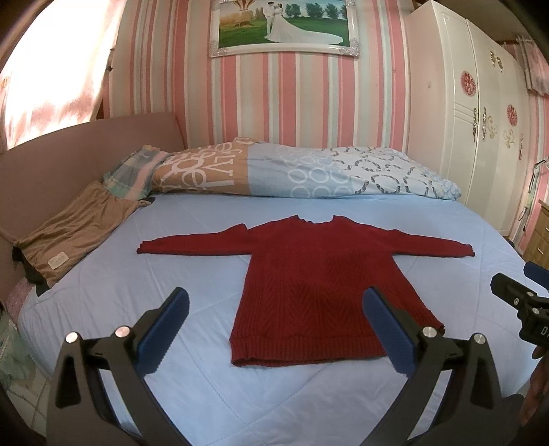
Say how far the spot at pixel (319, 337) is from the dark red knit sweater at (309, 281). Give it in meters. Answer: 0.16
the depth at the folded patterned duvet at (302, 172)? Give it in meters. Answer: 0.97
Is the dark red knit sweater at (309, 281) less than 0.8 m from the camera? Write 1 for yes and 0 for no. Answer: 1
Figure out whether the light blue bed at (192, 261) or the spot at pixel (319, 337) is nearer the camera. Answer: spot at pixel (319, 337)
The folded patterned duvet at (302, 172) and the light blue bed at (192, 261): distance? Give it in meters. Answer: 0.65
